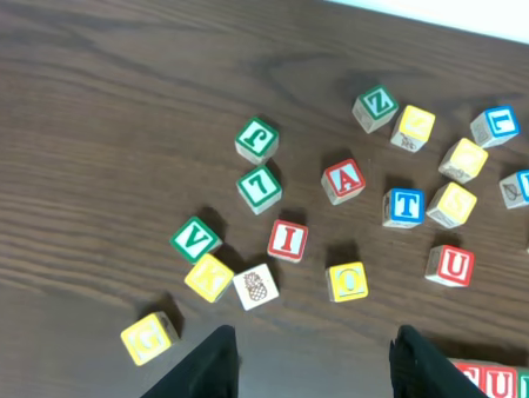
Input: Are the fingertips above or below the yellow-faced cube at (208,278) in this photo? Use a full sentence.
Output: In the photo, the fingertips are below the yellow-faced cube at (208,278).
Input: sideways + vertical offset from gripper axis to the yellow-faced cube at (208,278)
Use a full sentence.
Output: To center the yellow-faced cube at (208,278) on the tool axis, the gripper moves 8.5 cm left and 11.6 cm down.
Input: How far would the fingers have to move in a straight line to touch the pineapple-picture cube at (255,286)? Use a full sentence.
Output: Measured at the fingertips, my distance to the pineapple-picture cube at (255,286) is 23.0 cm.
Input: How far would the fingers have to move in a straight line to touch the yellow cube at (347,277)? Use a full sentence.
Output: Measured at the fingertips, my distance to the yellow cube at (347,277) is 23.7 cm.
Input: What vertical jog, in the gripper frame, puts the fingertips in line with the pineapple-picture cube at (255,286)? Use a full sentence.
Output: The up/down offset of the pineapple-picture cube at (255,286) from the tool axis, in the gripper frame, is 12.4 cm down.
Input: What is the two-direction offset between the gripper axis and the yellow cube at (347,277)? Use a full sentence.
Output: The in-plane displacement from the gripper axis to the yellow cube at (347,277) amounts to 3.1 cm right and 12.3 cm down.
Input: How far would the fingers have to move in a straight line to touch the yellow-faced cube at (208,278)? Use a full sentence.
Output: Measured at the fingertips, my distance to the yellow-faced cube at (208,278) is 23.8 cm.
